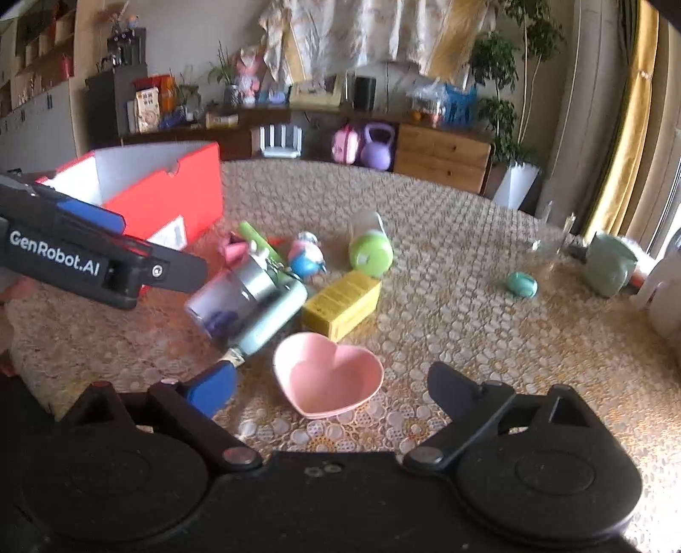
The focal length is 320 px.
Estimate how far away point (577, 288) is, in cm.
36.5
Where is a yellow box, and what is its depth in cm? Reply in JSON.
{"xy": [343, 302], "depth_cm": 25.8}
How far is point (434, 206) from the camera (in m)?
0.522
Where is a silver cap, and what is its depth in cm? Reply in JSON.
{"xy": [256, 277], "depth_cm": 24.0}
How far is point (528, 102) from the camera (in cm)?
130.9
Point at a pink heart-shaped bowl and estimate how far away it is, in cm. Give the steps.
Location: (328, 379)
Edge pixels: (272, 364), (374, 394)
Span in pixels = √((374 - 272)² + (394 - 364)²) = 106 px
True span ≈ 7.4 cm
Depth = focal length · true span / span in pixels = 320 · 7.4 / 106 = 22.3 cm
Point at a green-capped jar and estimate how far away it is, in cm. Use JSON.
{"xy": [370, 249], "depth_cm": 31.7}
